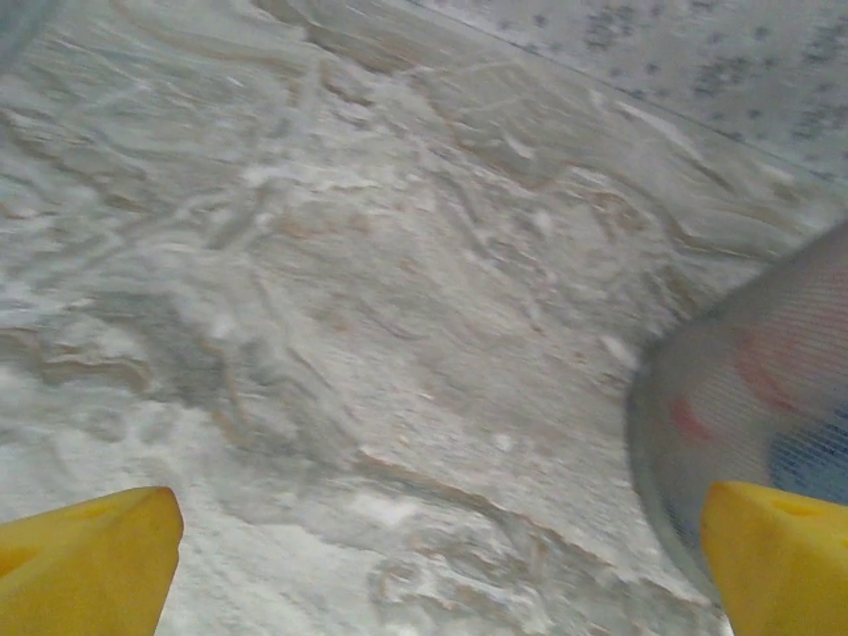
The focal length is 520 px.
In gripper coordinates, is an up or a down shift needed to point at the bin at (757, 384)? Down
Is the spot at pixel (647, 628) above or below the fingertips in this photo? Below
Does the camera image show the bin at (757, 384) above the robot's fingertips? Yes
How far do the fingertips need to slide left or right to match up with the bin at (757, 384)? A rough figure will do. Right by 16 cm
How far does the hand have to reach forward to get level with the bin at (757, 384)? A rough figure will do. Around 15 cm
